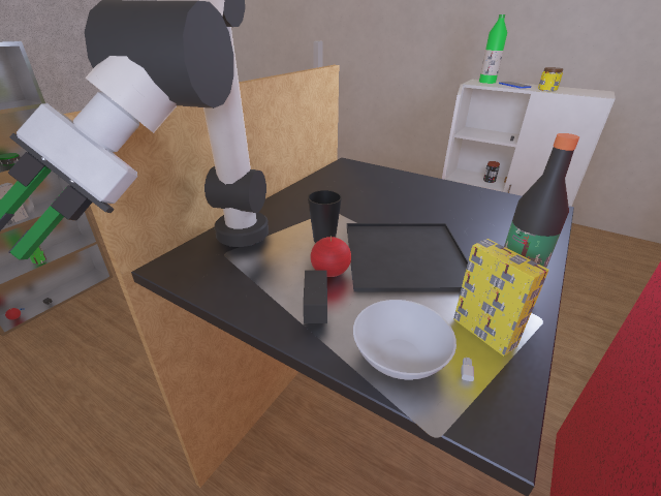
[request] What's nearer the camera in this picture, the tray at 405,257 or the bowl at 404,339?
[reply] The bowl.
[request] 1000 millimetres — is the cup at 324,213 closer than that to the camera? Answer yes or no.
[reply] Yes.
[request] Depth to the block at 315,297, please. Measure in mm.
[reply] 625 millimetres.
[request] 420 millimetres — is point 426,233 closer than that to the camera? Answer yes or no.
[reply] No.
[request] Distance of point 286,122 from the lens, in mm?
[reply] 1074 millimetres.
